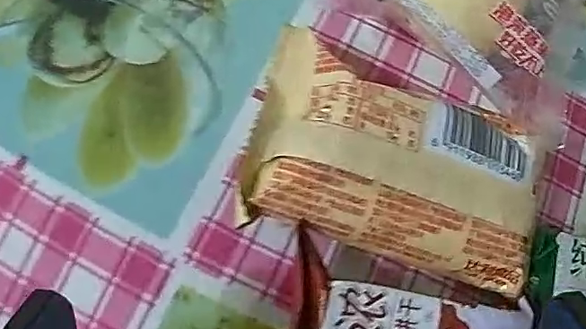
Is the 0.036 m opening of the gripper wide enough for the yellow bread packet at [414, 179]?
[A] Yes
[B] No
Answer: B
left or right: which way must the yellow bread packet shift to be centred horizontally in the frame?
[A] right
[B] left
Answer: B
